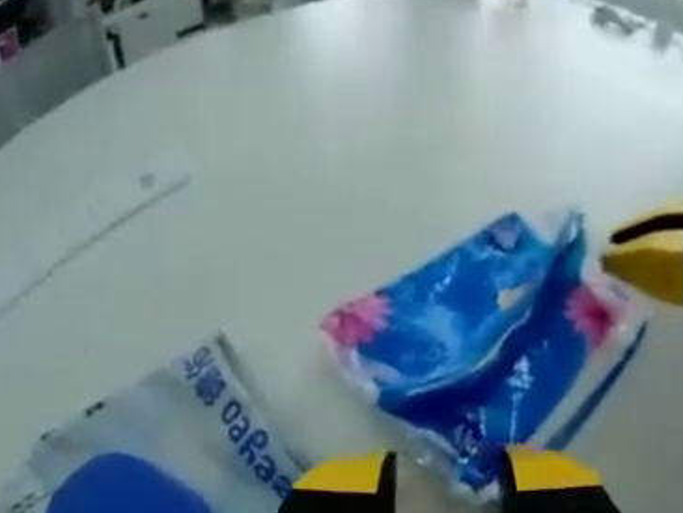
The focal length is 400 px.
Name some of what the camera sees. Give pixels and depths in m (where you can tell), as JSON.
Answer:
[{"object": "long clear ruler", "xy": [81, 228]}, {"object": "white table", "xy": [417, 107], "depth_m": 0.352}, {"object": "clear bag", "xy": [137, 508]}, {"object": "crumpled blue plastic packet", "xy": [482, 331], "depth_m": 0.156}]

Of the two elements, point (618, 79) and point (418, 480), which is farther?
point (618, 79)

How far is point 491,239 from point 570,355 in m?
0.08

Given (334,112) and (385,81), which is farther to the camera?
(385,81)

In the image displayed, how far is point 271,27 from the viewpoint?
2.194 feet

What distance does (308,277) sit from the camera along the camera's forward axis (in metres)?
0.22

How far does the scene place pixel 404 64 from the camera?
0.44 meters

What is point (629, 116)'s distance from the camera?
1.106 feet

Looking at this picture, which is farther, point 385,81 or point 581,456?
point 385,81

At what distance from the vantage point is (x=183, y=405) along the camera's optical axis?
0.16 metres

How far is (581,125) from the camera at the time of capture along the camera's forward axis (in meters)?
0.32

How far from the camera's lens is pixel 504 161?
0.28 metres

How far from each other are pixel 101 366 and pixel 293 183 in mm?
178

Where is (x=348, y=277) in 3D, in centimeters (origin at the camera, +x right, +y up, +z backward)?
(0.4, -1.1, -21.5)

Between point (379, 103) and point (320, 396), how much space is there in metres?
0.29

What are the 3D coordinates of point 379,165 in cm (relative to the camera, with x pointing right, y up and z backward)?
(2.7, 6.7, -28.6)

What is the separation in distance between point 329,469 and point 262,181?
0.23 m

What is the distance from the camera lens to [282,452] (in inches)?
5.28
